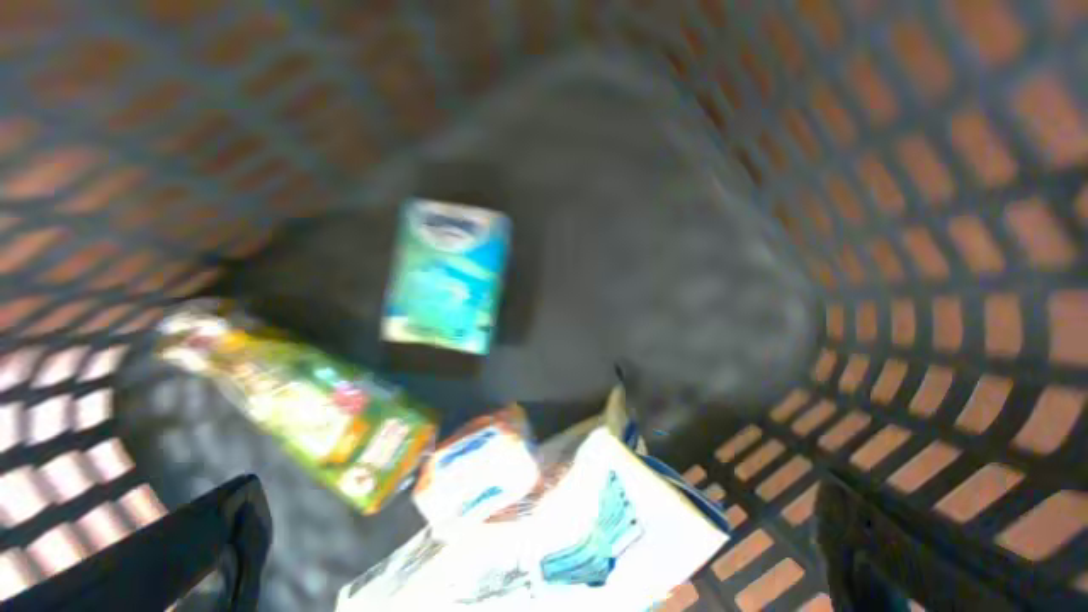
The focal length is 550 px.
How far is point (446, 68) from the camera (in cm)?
28.0
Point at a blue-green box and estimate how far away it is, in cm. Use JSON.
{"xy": [446, 277], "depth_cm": 31.5}
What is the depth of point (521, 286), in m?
0.33
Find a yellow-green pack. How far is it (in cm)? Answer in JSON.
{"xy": [306, 408], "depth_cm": 28.9}
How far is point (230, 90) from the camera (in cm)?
21.4
